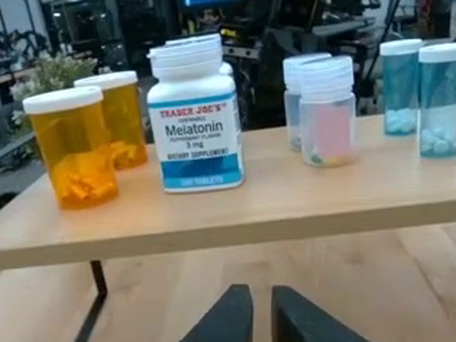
Q: Please tell me the depth of the white bottle at (193, 118) as seen from the camera. [millimeters]
A: approximately 261 millimetres
Q: What's the end-to-end length of the white bottle at (193, 118)? [millimeters]
A: approximately 83 millimetres
Q: gripper aperture needed for the white bottle at (193, 118)? [millimeters]
A: approximately 48 millimetres
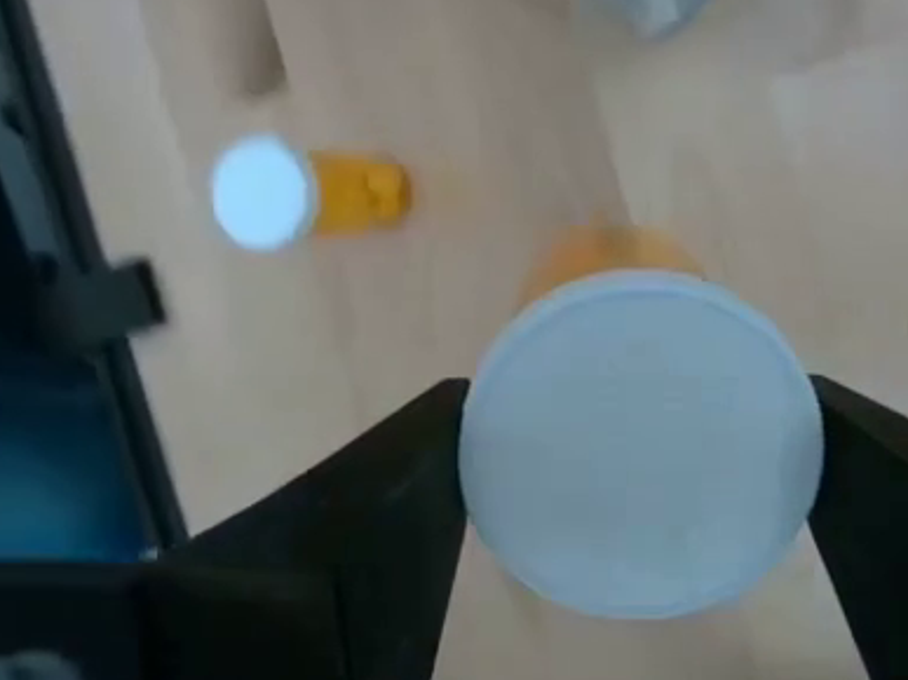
Q: Please tell me the depth of the round white cap at (639, 465) as seen from the camera. [millimeters]
A: approximately 87 millimetres
Q: gripper aperture needed for the round white cap at (639, 465)? [millimeters]
A: approximately 41 millimetres
